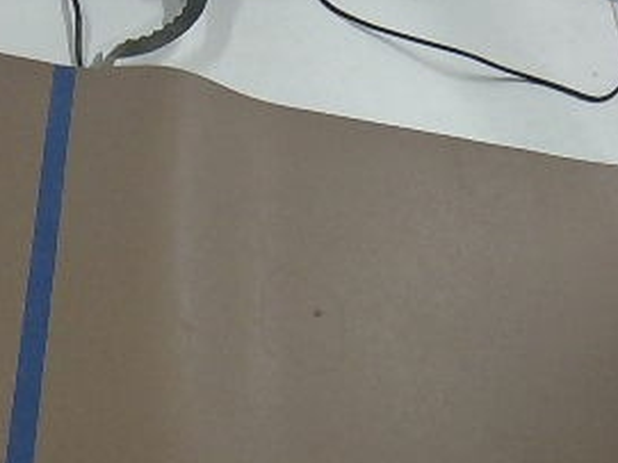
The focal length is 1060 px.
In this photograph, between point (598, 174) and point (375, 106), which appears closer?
point (598, 174)

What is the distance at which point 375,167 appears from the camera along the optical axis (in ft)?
1.721

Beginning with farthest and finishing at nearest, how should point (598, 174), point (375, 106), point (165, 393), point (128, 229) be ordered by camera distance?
point (375, 106) → point (598, 174) → point (128, 229) → point (165, 393)

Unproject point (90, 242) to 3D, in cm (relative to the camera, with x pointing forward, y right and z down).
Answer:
(45.1, -9.4, 0.5)

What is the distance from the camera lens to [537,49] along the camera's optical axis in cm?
78.2

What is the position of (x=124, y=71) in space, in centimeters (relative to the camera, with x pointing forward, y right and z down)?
(50.8, -8.8, -7.6)

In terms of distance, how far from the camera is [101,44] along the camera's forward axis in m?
0.658

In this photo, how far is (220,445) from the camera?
0.417 metres

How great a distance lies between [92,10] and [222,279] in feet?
0.924

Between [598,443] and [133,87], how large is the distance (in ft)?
0.883

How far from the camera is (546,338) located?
0.498m

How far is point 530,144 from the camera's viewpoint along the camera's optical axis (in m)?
0.727

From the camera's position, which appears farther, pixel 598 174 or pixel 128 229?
pixel 598 174

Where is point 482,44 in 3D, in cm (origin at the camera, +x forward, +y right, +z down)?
(76.7, 12.2, -13.2)

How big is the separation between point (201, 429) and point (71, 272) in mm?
87

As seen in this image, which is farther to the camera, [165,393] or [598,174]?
[598,174]

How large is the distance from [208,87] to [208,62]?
16.6cm

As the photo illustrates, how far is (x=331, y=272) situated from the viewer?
48.2 cm

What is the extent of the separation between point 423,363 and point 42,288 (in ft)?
0.551

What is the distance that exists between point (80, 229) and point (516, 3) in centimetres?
46.3

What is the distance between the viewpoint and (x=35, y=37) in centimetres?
64.6

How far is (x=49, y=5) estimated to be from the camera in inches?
26.10

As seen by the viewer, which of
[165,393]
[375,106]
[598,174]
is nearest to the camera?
[165,393]
